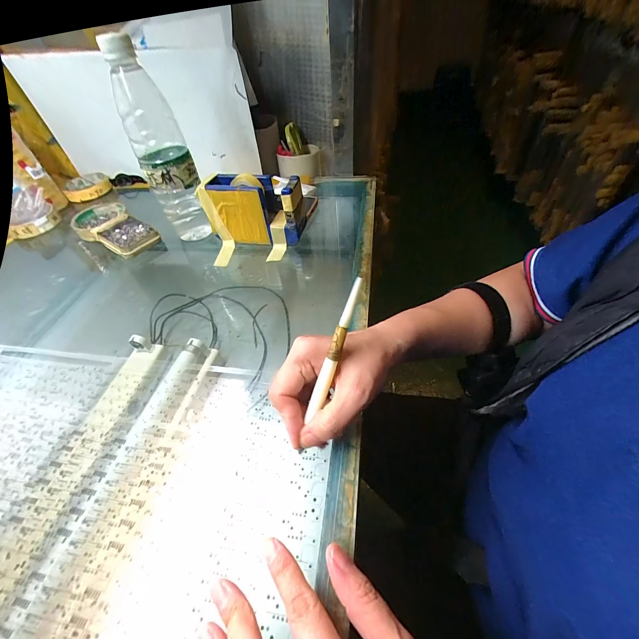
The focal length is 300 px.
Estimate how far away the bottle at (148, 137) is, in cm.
37.8
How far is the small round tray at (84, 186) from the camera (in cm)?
61.2
